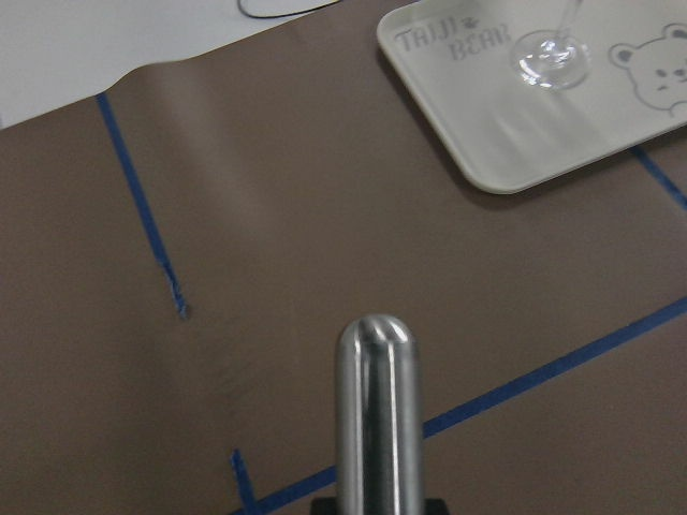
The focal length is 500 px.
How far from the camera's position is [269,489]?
1.081ft

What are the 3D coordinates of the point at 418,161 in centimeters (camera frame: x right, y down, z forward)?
(6.3, -8.4, 42.2)

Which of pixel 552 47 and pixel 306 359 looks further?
pixel 552 47

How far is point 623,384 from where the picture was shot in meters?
0.345

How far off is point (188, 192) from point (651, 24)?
458 mm

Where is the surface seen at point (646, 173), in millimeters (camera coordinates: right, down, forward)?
(248, -72, 409)

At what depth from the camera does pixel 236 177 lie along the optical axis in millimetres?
424

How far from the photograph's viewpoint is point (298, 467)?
0.334 metres

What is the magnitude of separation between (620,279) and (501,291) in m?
0.090

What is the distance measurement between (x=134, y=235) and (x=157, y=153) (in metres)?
0.079

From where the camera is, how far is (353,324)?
0.425 ft

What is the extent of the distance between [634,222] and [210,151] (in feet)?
1.160

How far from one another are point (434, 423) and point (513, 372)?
0.067 meters

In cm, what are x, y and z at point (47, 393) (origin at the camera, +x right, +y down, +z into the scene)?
(-21.5, 9.6, 36.1)

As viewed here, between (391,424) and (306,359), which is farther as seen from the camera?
(306,359)

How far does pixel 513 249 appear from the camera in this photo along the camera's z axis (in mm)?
387

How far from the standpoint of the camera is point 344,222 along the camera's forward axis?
40.3 centimetres

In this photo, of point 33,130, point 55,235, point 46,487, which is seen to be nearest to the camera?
point 46,487

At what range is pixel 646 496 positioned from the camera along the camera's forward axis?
318mm

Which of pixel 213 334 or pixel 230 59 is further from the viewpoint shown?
pixel 230 59

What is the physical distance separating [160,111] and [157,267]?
15.6 cm

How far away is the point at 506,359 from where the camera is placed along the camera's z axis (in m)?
0.355

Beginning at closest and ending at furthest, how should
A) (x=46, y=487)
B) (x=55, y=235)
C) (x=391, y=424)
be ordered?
(x=391, y=424), (x=46, y=487), (x=55, y=235)
